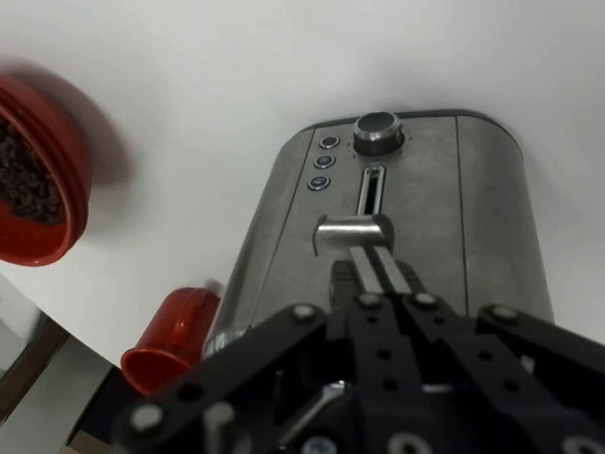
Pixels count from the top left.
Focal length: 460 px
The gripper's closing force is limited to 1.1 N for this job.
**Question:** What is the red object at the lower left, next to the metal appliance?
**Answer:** A red cup

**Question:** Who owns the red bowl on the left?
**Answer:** Can't tell from the photo

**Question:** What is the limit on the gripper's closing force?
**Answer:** The gripper's closing force is limited to 1.1 N.

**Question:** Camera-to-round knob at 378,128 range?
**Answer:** 9.9 inches

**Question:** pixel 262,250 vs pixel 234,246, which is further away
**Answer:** pixel 234,246

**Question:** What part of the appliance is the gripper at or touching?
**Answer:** The toaster's lever

